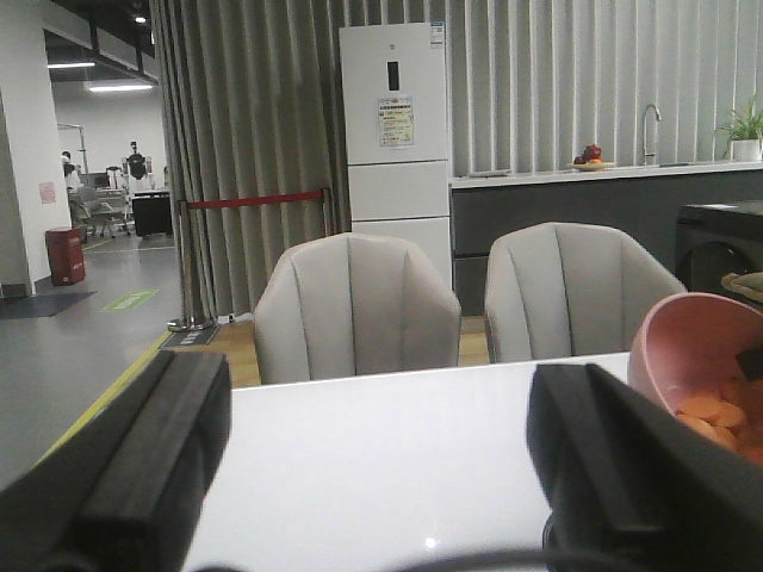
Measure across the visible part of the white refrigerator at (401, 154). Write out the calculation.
True size ≈ 55.5 cm
Edge pixels: (349, 157), (447, 153)
Apparent size = √((447 - 349)² + (157 - 153)²) = 98 px
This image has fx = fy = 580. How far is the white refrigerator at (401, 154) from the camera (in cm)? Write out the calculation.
Depth = focal length · true size / apparent size = 580 · 55.5 / 98 = 328.5 cm
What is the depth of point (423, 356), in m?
1.372
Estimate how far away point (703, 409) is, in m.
0.386
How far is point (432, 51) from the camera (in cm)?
319.0
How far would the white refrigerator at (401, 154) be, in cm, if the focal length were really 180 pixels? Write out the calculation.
Depth = focal length · true size / apparent size = 180 · 55.5 / 98 = 101.9 cm
